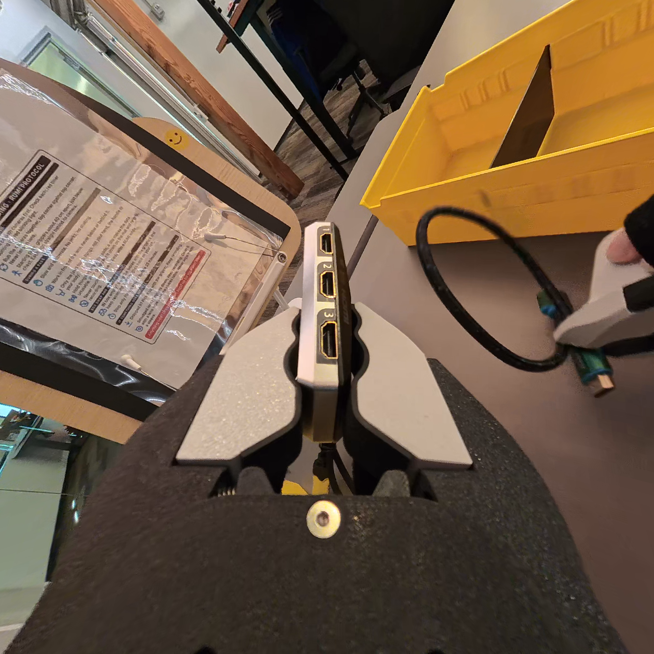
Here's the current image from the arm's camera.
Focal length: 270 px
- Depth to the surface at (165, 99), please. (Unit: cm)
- 361.7 cm.
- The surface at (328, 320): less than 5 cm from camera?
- Nope.
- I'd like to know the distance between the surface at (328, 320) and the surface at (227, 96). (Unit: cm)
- 557.9 cm.
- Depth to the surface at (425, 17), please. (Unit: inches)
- 41.2 in.
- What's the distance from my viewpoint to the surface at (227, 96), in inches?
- 164.0 in.
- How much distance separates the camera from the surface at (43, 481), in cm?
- 381.7 cm.
